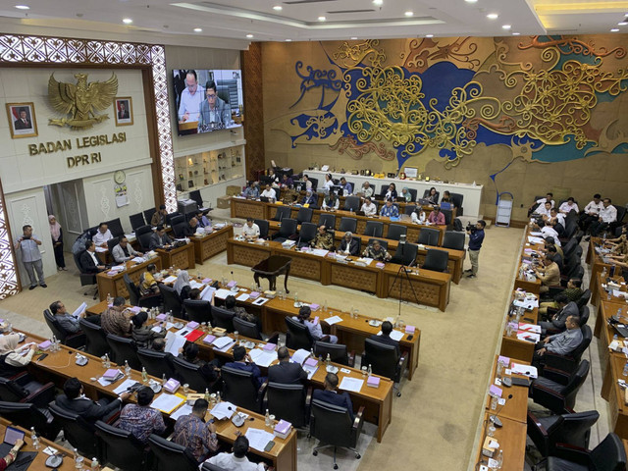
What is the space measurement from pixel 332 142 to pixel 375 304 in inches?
368

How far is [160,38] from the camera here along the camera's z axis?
44.7 ft

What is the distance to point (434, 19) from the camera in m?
10.3

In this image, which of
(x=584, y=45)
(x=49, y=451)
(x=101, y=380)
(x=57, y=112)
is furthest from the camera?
(x=584, y=45)

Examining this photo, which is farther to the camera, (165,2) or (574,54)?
(574,54)

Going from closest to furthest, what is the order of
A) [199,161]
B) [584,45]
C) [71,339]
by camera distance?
[71,339] < [584,45] < [199,161]

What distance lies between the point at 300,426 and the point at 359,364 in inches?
77.7

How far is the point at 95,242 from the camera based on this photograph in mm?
11508

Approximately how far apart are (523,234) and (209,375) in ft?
39.2

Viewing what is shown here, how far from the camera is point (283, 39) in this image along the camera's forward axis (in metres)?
14.2

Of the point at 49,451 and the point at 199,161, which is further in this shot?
the point at 199,161

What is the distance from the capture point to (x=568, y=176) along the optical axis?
1464 centimetres

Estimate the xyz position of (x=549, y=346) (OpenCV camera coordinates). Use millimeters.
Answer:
(3627, 1719, 7238)

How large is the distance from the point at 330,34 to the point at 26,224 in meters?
8.79

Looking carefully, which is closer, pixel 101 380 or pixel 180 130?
pixel 101 380

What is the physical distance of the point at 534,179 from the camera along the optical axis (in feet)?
49.5

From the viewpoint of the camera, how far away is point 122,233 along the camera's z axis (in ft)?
41.3

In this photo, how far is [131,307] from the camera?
8.41 m

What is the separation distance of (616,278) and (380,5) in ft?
23.3

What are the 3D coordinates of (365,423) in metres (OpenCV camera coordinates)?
(0.72, 2.63, 6.56)

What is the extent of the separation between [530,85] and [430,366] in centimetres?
1047

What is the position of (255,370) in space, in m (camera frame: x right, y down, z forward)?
(-0.78, 1.80, 6.27)

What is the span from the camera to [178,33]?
44.8 ft
